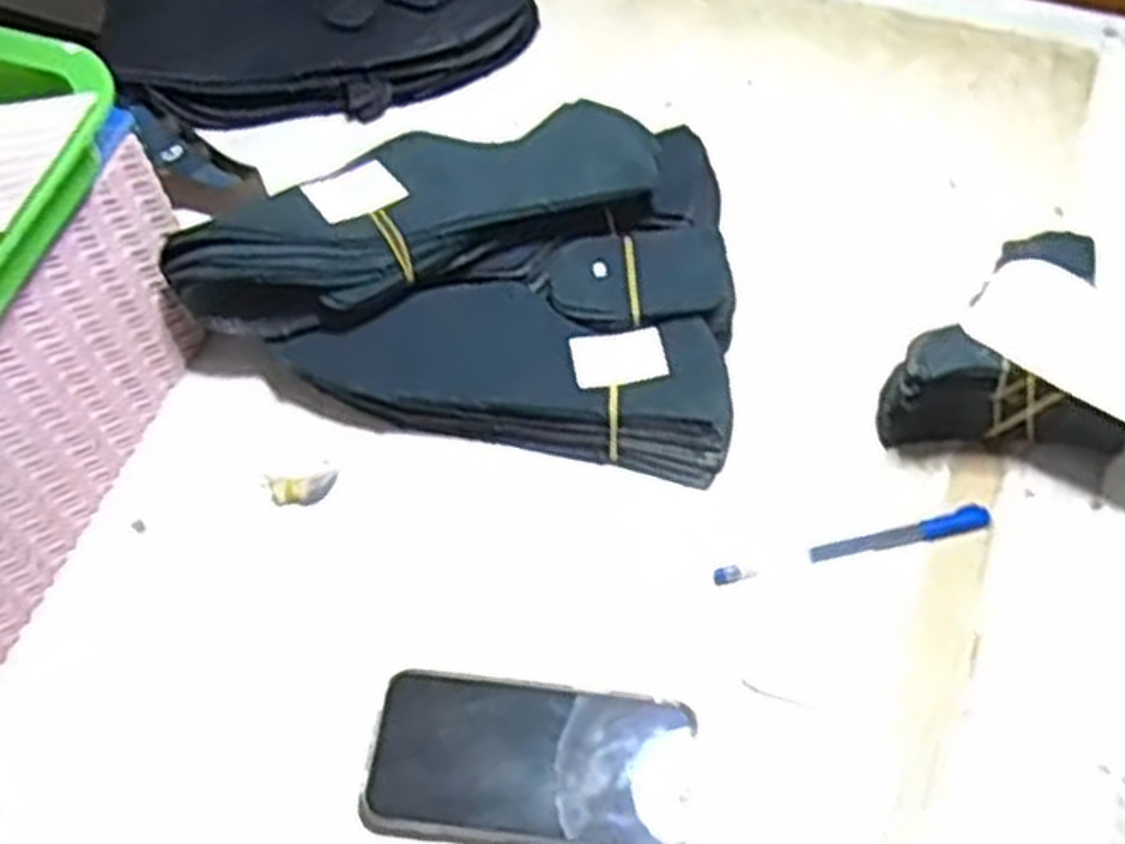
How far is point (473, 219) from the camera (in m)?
0.611
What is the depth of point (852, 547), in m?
0.599
